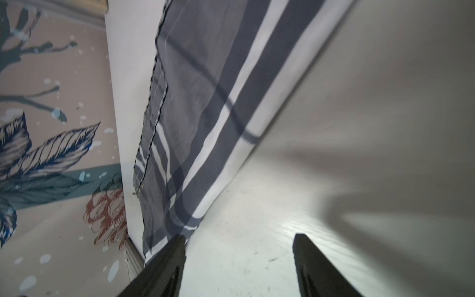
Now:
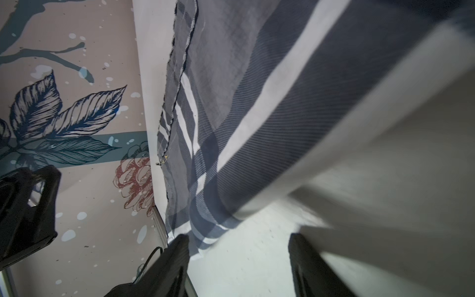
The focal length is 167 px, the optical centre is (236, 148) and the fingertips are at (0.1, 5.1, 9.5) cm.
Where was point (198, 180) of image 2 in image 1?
[170, 199]
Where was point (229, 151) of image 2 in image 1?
[189, 177]
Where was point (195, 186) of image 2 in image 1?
[168, 204]
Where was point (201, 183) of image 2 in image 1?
[173, 200]
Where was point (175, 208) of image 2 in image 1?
[152, 230]
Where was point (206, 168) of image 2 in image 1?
[176, 190]
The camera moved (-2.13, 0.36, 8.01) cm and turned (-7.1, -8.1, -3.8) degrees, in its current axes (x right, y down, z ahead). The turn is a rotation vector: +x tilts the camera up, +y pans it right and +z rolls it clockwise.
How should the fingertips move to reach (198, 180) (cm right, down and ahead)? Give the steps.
Match in image 1: (170, 199)
Lens distortion: small
With the camera's turn undone = (170, 199) rotated by (7.1, 8.1, 3.8) degrees = (195, 172)
Parallax in y = 172 - 180 = -8 px, too small to triangulate
Depth ≈ 16.4 cm
Right of the camera = (x - centre x) · depth / focal length = (198 - 236) · 16.4 / 167 = -3.7 cm
Down from the camera = (y - centre y) · depth / focal length = (180 - 148) · 16.4 / 167 = 3.1 cm
From the fingertips = (right, down, depth) - fingertips = (-3.7, 3.1, 16.4) - (0.1, 5.1, 9.5) = (-3.8, -2.0, 6.9) cm
Between the fingers? no
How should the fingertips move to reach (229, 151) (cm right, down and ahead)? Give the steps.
Match in image 1: (189, 177)
Lens distortion: small
With the camera's turn undone = (189, 177) rotated by (7.1, 8.1, 3.8) degrees = (213, 153)
Parallax in x = 213 - 229 = -16 px
Pixels from centre = 213 - 236 = -23 px
Depth = (focal length · move right - pixels from centre · move ahead) / parallax = (167 · (-2.13) - (-23) · 8.01) / (-16) = (-355.71 - (-184.23)) / (-16) = -171.48 / (-16) = 10.7 cm
Right of the camera = (x - centre x) · depth / focal length = (229 - 236) · 10.7 / 167 = -0.4 cm
Down from the camera = (y - centre y) · depth / focal length = (151 - 148) · 10.7 / 167 = 0.2 cm
From the fingertips = (right, down, depth) - fingertips = (-0.4, 0.2, 10.7) - (0.1, 5.1, 9.5) = (-0.5, -4.9, 1.2) cm
Between the fingers? no
